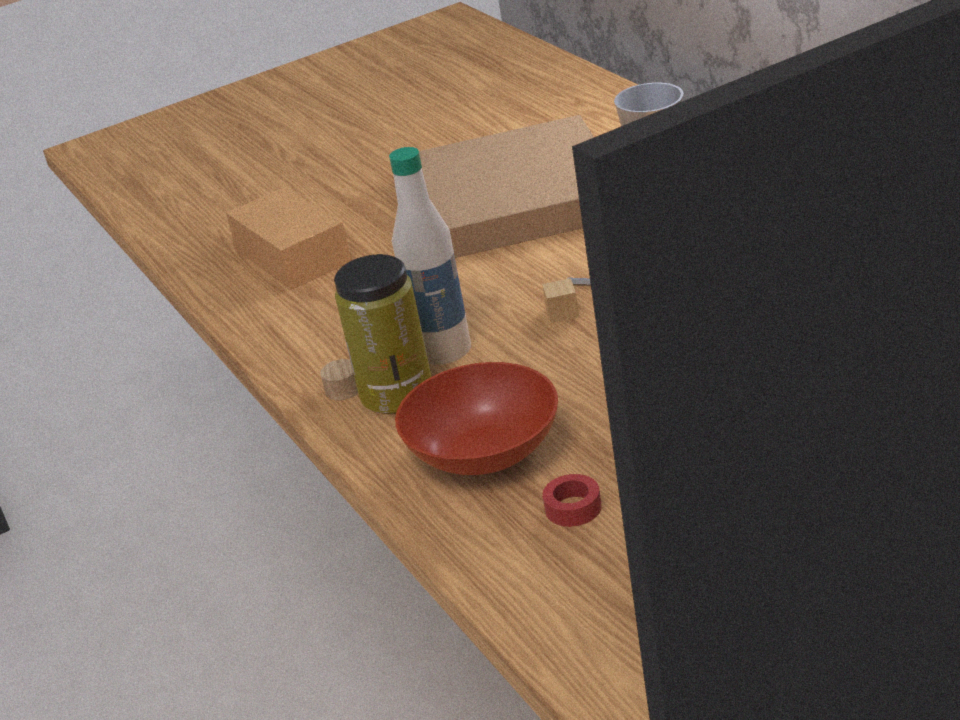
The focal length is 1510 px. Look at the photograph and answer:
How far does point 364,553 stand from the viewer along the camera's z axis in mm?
2578

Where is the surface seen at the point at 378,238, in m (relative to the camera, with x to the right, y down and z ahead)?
(-0.124, -0.148, 1.841)

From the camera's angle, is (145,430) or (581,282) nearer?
(581,282)

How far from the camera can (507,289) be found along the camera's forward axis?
66.56 inches

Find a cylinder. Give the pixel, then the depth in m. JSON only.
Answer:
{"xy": [339, 380], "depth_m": 1.542}

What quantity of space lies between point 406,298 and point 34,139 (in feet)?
10.53

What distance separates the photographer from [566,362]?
5.083 feet

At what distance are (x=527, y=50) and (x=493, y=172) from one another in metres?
0.48

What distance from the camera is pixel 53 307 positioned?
3.50 m

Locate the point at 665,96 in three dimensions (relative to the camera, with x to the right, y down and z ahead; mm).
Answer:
(231, -328, 1877)

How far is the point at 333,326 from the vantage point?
66.25 inches

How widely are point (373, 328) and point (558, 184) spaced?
43.1 cm

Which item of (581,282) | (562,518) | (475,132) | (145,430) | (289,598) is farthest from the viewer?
(145,430)

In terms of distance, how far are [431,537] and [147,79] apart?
3.58 metres

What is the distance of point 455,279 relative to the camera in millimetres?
1549

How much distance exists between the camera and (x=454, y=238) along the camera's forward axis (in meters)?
1.75

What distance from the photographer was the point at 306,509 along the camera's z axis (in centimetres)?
270.6

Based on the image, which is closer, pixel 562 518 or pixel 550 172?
pixel 562 518
